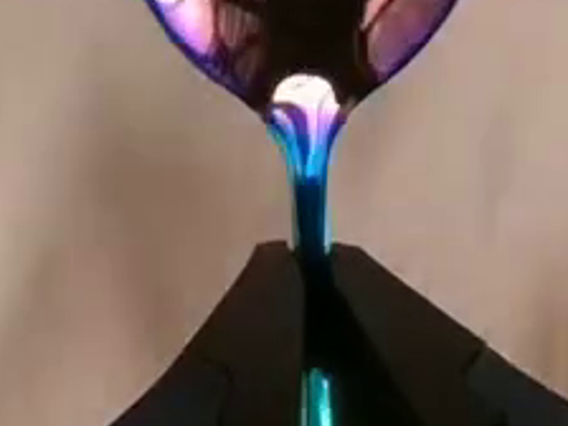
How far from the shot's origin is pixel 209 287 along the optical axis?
0.129 meters

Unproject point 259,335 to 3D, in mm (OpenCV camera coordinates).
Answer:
(-2, 11, 78)

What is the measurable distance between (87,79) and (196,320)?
0.041 meters

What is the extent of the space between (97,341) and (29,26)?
50 mm

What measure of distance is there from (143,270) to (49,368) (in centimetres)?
2.1

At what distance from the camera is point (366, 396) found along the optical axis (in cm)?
8.1

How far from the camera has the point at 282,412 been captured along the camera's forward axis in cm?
6.5

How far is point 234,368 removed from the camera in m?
0.072

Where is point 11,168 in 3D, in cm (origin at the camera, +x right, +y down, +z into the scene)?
(-4.3, -0.7, 12.7)

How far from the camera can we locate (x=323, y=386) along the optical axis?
0.313 feet

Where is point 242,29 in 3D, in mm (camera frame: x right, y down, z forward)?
(-5, -21, 91)

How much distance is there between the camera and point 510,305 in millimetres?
131

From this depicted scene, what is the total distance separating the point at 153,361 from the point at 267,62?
0.058 m

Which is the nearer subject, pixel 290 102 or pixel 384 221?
pixel 290 102

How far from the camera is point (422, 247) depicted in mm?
130

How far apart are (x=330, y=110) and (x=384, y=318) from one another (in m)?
0.025

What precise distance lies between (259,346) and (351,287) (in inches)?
0.72

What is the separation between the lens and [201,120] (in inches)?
5.01

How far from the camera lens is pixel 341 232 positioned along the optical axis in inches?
5.10

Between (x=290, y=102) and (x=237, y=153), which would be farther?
(x=237, y=153)
